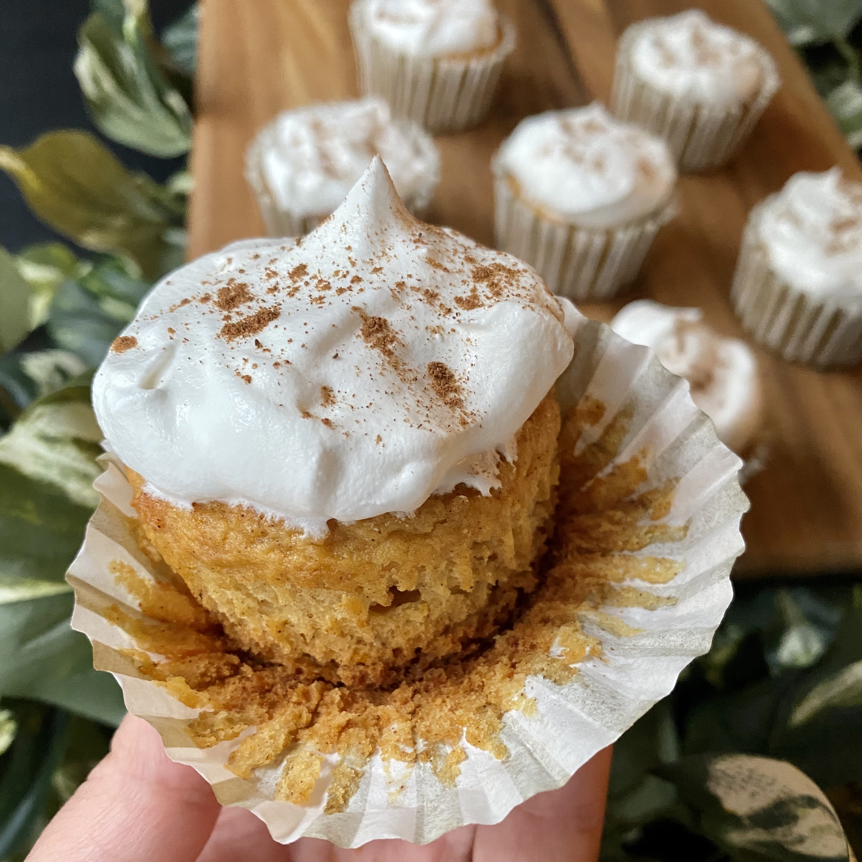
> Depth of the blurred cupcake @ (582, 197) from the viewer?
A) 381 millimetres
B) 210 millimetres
A
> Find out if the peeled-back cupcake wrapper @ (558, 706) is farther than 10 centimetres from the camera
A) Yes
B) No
A
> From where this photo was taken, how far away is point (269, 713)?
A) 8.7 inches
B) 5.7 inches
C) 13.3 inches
A
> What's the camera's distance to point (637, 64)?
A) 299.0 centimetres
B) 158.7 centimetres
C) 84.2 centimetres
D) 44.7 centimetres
D
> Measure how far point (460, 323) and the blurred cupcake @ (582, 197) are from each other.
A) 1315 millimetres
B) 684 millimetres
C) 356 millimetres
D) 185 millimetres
D
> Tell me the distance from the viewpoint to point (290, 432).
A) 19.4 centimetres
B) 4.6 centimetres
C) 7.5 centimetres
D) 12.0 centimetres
A
